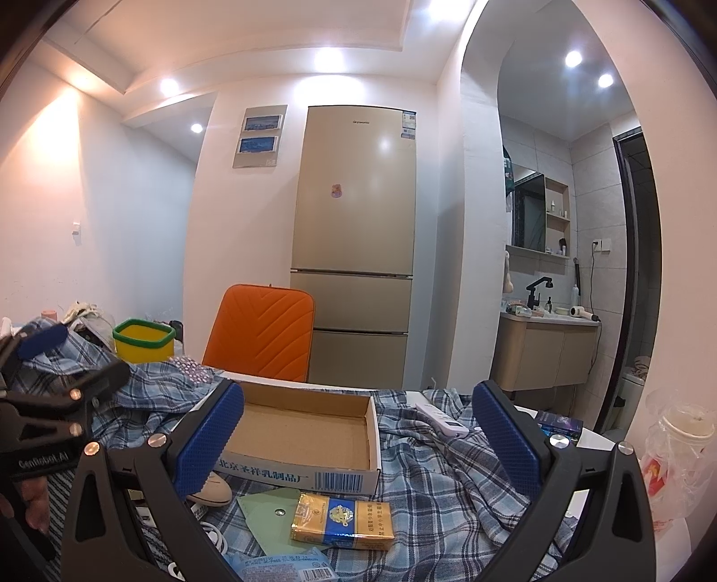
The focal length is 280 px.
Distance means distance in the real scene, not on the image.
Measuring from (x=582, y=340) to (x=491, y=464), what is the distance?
157.1cm

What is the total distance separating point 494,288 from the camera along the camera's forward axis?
4.070 feet

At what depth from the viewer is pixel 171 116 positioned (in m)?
1.715

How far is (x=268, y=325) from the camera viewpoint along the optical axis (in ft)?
2.450

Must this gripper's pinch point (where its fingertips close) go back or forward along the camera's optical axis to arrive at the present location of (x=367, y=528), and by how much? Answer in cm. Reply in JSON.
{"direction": "forward", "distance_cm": 4.6}

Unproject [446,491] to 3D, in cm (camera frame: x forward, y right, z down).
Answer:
(24.6, 10.0, 21.5)

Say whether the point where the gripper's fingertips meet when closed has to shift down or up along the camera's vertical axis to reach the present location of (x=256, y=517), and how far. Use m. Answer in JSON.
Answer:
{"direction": "down", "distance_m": 0.166}

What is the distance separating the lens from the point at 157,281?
2623 mm

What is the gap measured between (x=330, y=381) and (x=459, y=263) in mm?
825

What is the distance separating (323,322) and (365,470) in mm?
950

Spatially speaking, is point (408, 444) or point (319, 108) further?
point (319, 108)

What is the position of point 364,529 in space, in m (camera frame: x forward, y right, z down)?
(0.174, 0.005, 0.193)

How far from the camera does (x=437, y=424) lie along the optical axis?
36.1cm

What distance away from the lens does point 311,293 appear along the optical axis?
115.9cm

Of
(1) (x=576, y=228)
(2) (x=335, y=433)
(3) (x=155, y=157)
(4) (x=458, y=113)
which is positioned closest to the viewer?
(2) (x=335, y=433)

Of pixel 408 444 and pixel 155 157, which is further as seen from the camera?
pixel 155 157

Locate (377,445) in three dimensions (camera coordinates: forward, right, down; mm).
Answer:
(284, 22, 164)

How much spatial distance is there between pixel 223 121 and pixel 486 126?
5.845 ft

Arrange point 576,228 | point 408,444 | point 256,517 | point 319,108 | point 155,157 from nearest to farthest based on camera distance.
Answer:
point 256,517
point 408,444
point 319,108
point 576,228
point 155,157

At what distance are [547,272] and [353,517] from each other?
6.752 ft

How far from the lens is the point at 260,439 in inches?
12.86

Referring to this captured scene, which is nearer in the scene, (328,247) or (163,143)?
(328,247)

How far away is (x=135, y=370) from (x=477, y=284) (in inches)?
52.09

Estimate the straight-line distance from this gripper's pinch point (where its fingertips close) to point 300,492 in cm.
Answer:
21.0

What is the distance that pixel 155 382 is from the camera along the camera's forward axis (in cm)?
33.8

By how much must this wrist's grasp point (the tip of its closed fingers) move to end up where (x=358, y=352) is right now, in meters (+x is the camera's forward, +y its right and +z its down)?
(1.056, -0.003, 0.183)

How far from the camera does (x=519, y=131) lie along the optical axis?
1564 millimetres
